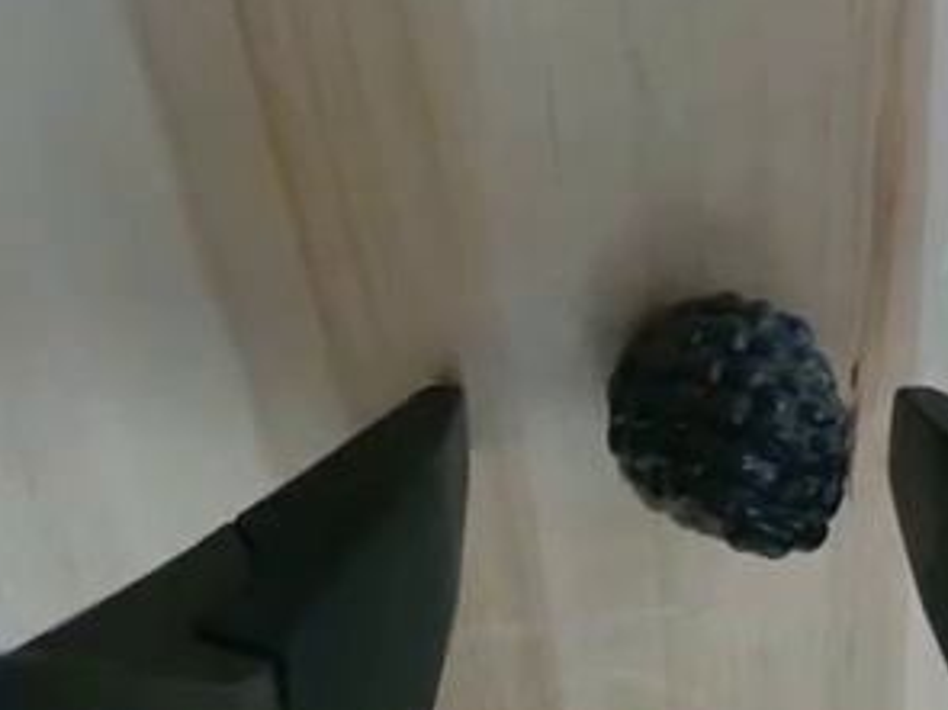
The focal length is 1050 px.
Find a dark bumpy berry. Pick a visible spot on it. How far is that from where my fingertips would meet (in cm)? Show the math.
Where the fingertips would meet: at (706, 430), depth ≈ 10.9 cm
Dark bumpy berry: at (731, 416), depth ≈ 9.4 cm
Forward = object depth − fingertip depth = 9.4 − 10.9 = -1.5 cm
Right of the fingertips ≈ 0.1 cm
Down from the fingertips ≈ -0.4 cm
Total distance = √(forward² + right² + down²) = √((-1.5)² + 0.1² + (-0.4)²) = 1.6 cm
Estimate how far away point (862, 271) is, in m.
0.108
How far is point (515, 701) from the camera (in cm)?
12.6
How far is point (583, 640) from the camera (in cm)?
12.3
